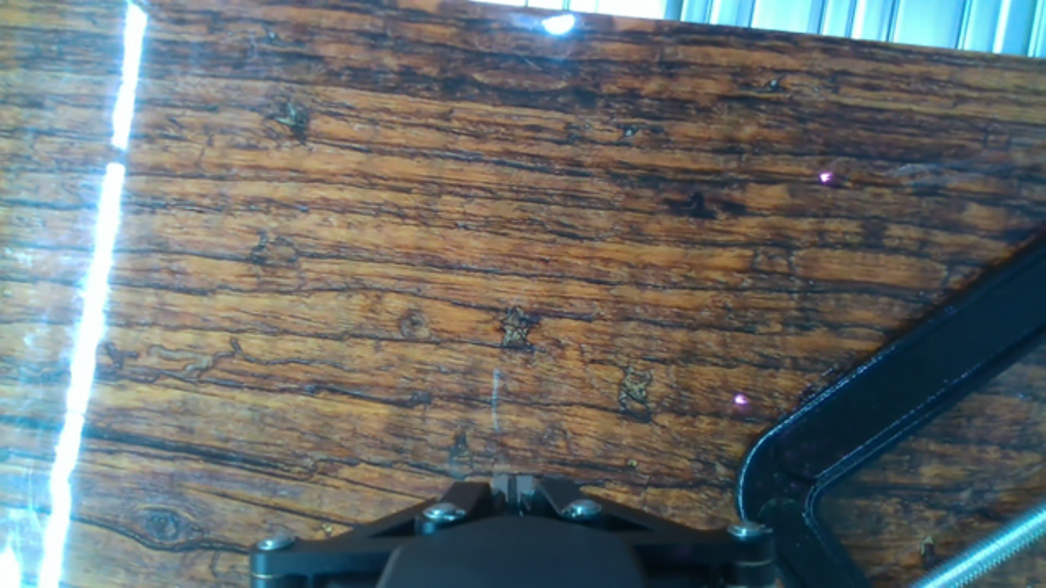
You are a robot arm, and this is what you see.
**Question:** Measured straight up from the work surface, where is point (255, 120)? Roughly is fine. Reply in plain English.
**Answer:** Relative to the work surface, the height of point (255, 120) is 0mm.

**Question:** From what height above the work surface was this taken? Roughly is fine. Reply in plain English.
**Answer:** The camera is 423mm above the work surface.

